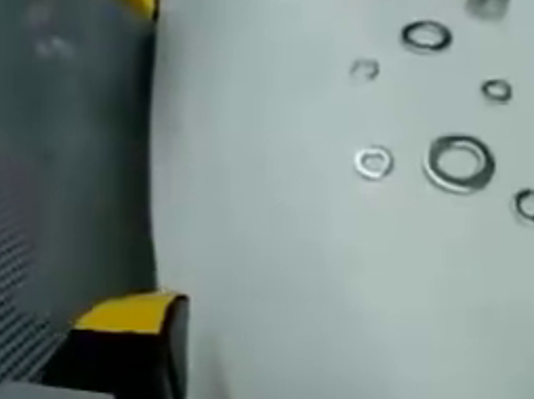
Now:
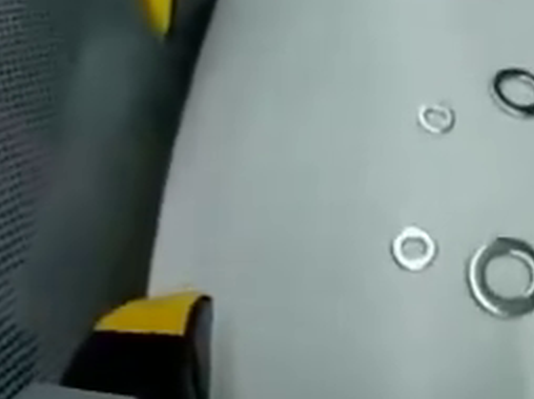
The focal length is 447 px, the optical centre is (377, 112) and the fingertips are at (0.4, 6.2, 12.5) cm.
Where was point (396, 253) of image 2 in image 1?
[359, 168]
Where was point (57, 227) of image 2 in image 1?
[58, 224]
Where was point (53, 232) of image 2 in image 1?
[54, 228]
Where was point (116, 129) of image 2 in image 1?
[100, 141]
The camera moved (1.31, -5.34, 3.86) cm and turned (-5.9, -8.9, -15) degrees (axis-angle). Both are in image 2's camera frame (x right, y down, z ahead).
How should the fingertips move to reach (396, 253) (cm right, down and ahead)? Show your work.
In image 1: (359, 168)
Lens distortion: small
Without the rotation = (359, 168) rotated by (5.9, 8.9, 15) degrees = (420, 125)
Disparity in y = 125 − 253 = -128 px
Pixels from centre = 125 − 112 = 13 px
Depth = (focal length × move down − pixels from centre × move ahead) ÷ disparity = (447 × (-5.34) − 13 × 3.86) ÷ (-128) = (-2386.98 − 50.18) ÷ (-128) = -2437.16 ÷ (-128) = 19.0 cm
Right of the camera ≈ 0.8 cm
Down from the camera ≈ 6.2 cm
Offset = (right, down, depth) − fingertips = (0.8, 6.2, 19.0) − (0.4, 6.2, 12.5) = (0.4, 0.0, 6.5) cm
Is that point where the fingertips would close? no
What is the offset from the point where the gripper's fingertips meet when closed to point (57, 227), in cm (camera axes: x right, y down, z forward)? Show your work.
In image 1: (58, 224)
Lens distortion: too large to triangulate
Depth ≈ 15.7 cm
Right of the camera ≈ -14.2 cm
Down from the camera ≈ 5.1 cm
Offset = (right, down, depth) − fingertips = (-14.2, 5.1, 15.7) − (0.4, 6.2, 12.5) = (-14.6, -1.1, 3.2) cm
Is that point where the fingertips would close? no
